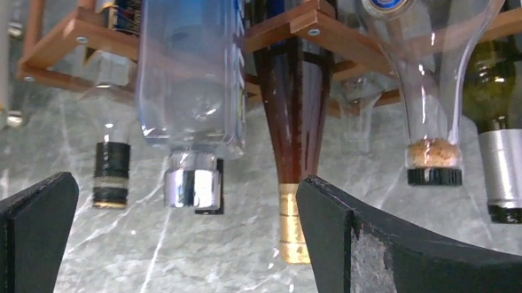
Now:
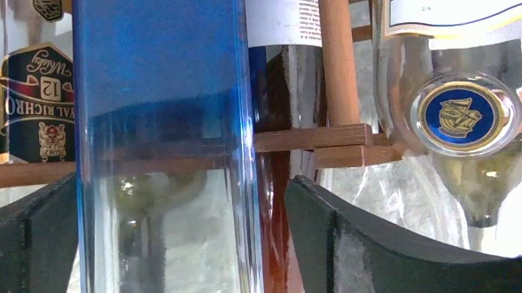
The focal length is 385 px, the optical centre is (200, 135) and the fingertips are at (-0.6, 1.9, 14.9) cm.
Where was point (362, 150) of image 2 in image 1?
[315, 11]
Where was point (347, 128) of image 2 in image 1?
[308, 3]
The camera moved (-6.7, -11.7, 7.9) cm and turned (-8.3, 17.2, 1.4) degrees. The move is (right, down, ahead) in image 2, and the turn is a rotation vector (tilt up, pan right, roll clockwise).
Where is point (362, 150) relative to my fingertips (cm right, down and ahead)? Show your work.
Match in image 1: (315, 11)
Lens distortion: small
With the camera's turn undone = (315, 11) rotated by (8.3, -17.2, -1.4) degrees = (195, -49)
Shift in y = -49 - 150 = -199 px
Pixels from centre = -49 - 135 = -184 px
Depth = (focal length * move down - pixels from centre * move ahead) / shift = (385 * (-11.7) - (-184) * 7.9) / (-199) = (-4504.5 - (-1453.6)) / (-199) = -3050.9 / (-199) = 15.3 cm
Right of the camera = (x - centre x) * depth / focal length = (362 - 200) * 15.3 / 385 = 6.4 cm
Down from the camera = (y - centre y) * depth / focal length = (150 - 135) * 15.3 / 385 = 0.6 cm
Offset = (right, down, depth) - fingertips = (6.4, 0.6, 15.3) - (-0.6, 1.9, 14.9) = (7.0, -1.3, 0.4) cm
Would the fingertips close on that exact spot? no
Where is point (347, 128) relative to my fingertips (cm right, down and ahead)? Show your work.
Match in image 1: (308, 3)
Lens distortion: small
With the camera's turn undone = (308, 3) rotated by (8.3, -17.2, -1.4) degrees = (188, -58)
Shift in y = -58 - 128 = -186 px
Pixels from centre = -58 - 135 = -193 px
Depth = (focal length * move down - pixels from centre * move ahead) / shift = (385 * (-11.7) - (-193) * 7.9) / (-186) = (-4504.5 - (-1524.7)) / (-186) = -2979.8 / (-186) = 16.0 cm
Right of the camera = (x - centre x) * depth / focal length = (347 - 200) * 16.0 / 385 = 6.1 cm
Down from the camera = (y - centre y) * depth / focal length = (128 - 135) * 16.0 / 385 = -0.3 cm
Offset = (right, down, depth) - fingertips = (6.1, -0.3, 16.0) - (-0.6, 1.9, 14.9) = (6.7, -2.2, 1.1) cm
Would the fingertips close on that exact spot? no
